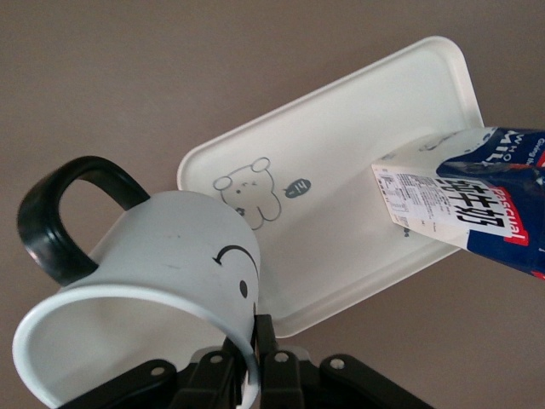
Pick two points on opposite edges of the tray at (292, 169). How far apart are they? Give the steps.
True span ≈ 22.1 cm
Edge pixels: (308, 95), (397, 281)
Span in the image = √((397 − 308)² + (281 − 95)²) = 206 px
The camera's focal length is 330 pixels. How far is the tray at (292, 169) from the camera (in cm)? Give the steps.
Depth = focal length × true span / span in the image = 330 × 22.1 / 206 = 35.4 cm
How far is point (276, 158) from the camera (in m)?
0.327
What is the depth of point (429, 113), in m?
0.340
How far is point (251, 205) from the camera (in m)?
0.332
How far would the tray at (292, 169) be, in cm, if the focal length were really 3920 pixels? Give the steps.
Depth = focal length × true span / span in the image = 3920 × 22.1 / 206 = 420.5 cm
